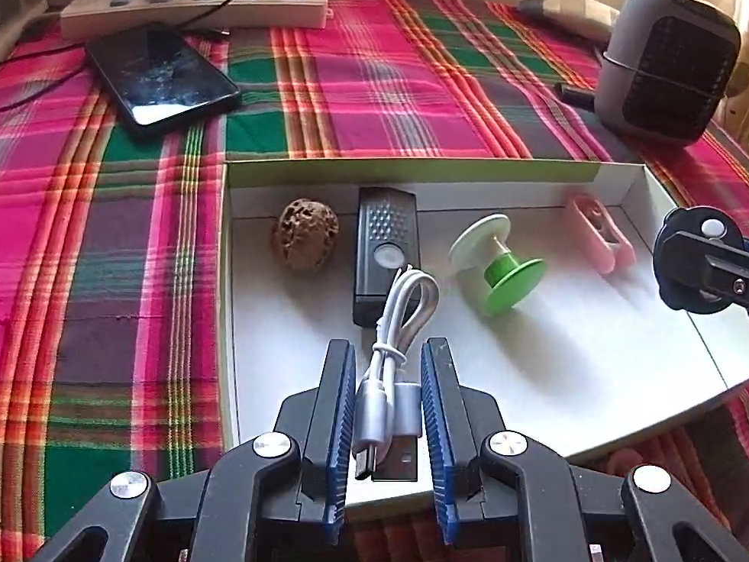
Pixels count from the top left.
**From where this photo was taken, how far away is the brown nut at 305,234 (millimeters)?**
It's roughly 190 mm from the lens.

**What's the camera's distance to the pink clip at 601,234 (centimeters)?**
Around 24.4 cm.

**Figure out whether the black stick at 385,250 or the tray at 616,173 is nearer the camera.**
The closer one is the black stick.

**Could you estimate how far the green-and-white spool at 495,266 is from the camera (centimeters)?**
That's 19.6 cm.

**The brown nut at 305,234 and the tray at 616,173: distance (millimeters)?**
It's about 187 mm.

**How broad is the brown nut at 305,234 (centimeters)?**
Looks like 2.6 cm.

